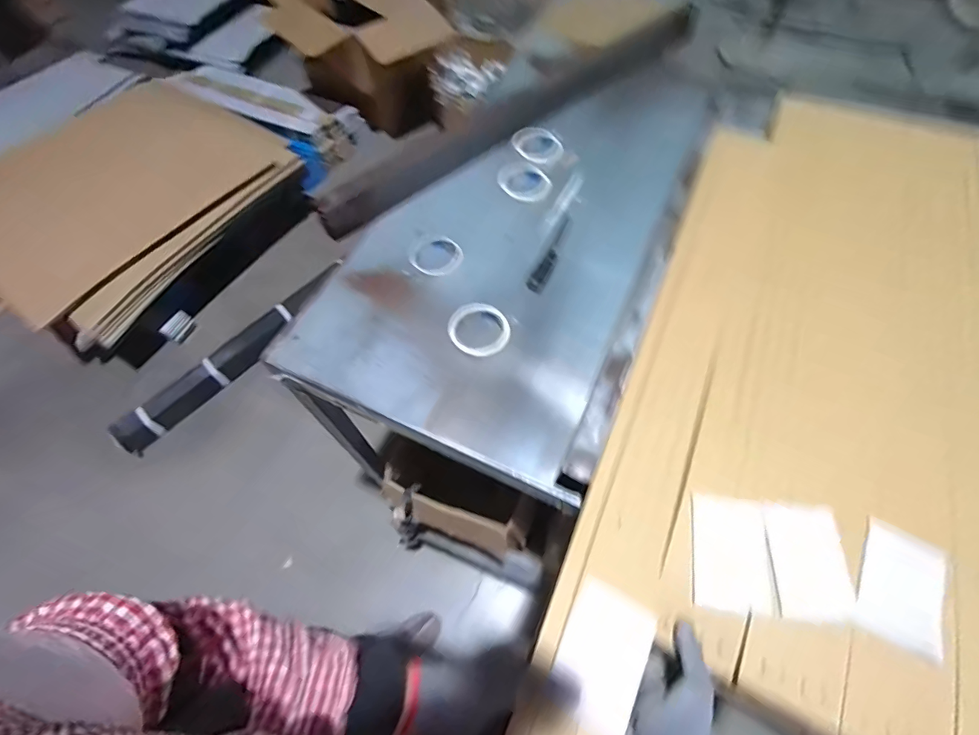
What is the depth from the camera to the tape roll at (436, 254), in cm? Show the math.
Opposite edges: (408, 256), (463, 256)
Real size parallel to the image plane ≈ 9.9 cm
Size in the image = 463 - 408 = 55 px
Focal length ≈ 450 px
Distance = focal length · real size / size in the image = 450 · 9.9 / 55 = 81.0 cm
